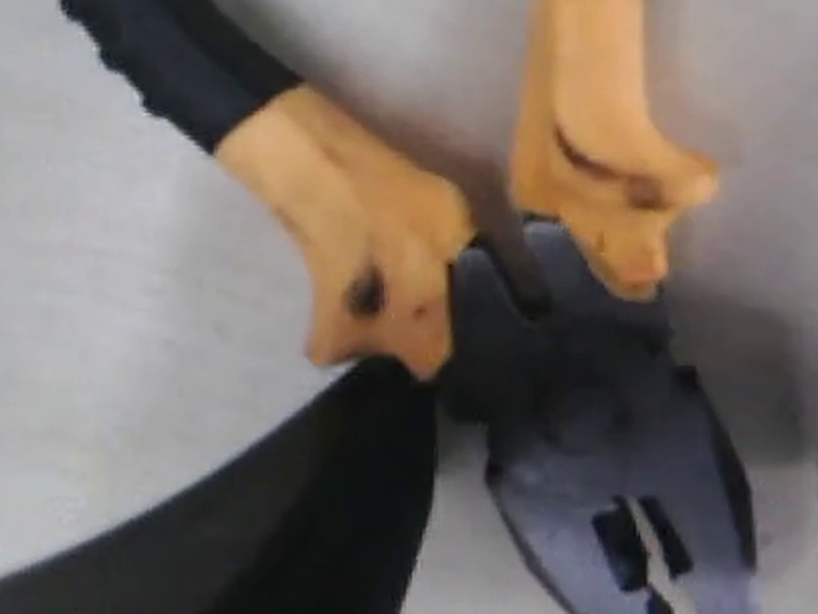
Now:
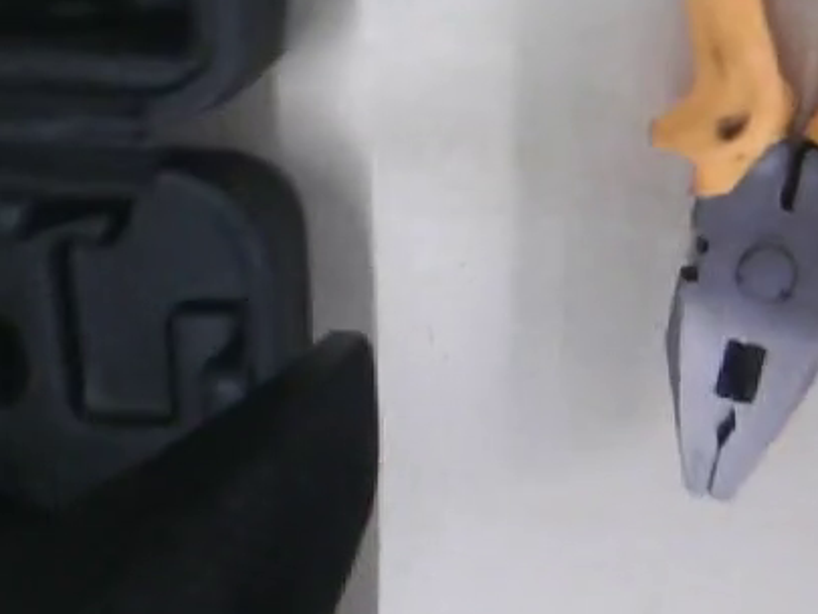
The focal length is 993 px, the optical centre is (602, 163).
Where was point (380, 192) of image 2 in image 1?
out of view
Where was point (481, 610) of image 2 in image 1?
out of view
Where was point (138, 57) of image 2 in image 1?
out of view
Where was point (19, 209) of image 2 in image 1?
out of view
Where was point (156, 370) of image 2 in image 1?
out of view
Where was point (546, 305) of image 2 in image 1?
out of view
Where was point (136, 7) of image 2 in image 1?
out of view
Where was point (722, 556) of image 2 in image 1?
out of view
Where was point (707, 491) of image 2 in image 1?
out of view
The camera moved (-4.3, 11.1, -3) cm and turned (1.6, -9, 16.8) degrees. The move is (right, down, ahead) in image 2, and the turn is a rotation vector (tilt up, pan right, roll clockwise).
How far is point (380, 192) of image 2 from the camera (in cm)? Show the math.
Match in image 1: out of view, so can't triangulate
Estimated depth ≈ 17.3 cm
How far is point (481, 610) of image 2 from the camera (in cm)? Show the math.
Match in image 1: out of view, so can't triangulate
Estimated depth ≈ 19.7 cm
